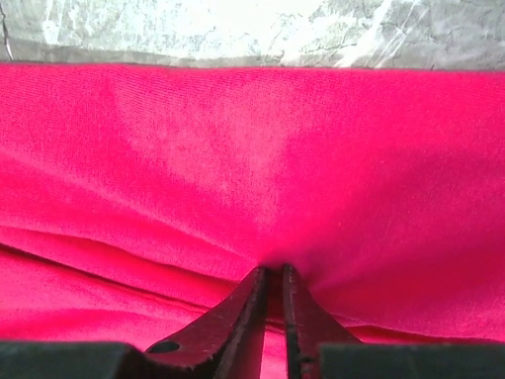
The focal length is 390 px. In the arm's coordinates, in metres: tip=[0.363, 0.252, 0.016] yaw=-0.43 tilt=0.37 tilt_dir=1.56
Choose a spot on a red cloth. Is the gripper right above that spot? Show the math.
Red cloth: pixel (429, 198)
Where the gripper would land: (274, 276)
Offset right in the picture: about 0.051 m
Offset up in the picture: about 0.039 m
Picture right, in the arm's axes = (cos(yaw), sin(yaw)) = (cos(-0.43), sin(-0.43)) = (0.909, -0.417)
Picture up, in the arm's axes = (-sin(yaw), cos(yaw)) = (0.417, 0.909)
Move = offset right * picture right + offset up * picture up = 0.051 * (0.909, -0.417) + 0.039 * (0.417, 0.909) = (0.063, 0.014) m
Target = tip + move = (0.363, 0.252) + (0.063, 0.014) = (0.426, 0.266) m
Length of the move = sqrt(0.063^2 + 0.014^2) = 0.065 m
Lined up (within 0.02 m)? 0.065 >= 0.02, so no
